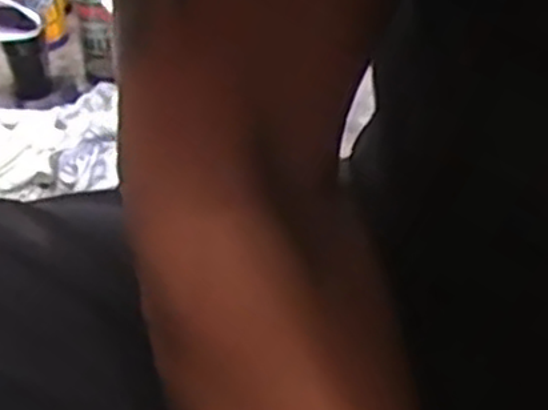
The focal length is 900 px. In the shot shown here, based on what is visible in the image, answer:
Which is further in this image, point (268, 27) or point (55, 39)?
point (55, 39)

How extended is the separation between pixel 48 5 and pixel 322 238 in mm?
1018

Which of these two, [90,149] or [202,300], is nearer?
[202,300]

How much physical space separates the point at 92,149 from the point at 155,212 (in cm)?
72.2

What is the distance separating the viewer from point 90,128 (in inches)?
38.52

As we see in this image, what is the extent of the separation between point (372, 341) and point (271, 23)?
0.111 m

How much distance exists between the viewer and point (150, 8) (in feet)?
0.831

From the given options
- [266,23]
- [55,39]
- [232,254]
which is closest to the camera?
[266,23]

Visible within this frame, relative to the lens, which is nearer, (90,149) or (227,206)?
(227,206)

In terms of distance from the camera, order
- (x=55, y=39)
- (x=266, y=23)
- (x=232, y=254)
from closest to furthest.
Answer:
(x=266, y=23)
(x=232, y=254)
(x=55, y=39)

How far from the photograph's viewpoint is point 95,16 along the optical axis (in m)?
1.088

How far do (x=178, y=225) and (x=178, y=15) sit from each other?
0.205 feet

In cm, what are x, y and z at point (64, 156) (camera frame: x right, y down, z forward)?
(-22.9, -5.4, 97.2)

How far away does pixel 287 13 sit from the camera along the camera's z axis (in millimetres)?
247

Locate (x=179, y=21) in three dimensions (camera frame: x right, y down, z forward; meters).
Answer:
(-0.026, -0.051, 0.250)

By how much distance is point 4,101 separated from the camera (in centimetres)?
115.5

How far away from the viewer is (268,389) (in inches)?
11.19

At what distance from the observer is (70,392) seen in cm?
28.2

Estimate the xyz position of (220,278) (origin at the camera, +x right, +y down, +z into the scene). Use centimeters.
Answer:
(-1.6, 2.3, 27.6)

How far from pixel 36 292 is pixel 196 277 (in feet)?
0.188

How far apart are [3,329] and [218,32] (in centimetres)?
11.6

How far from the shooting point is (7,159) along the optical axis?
3.261 feet

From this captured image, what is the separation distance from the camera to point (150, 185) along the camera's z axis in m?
0.267
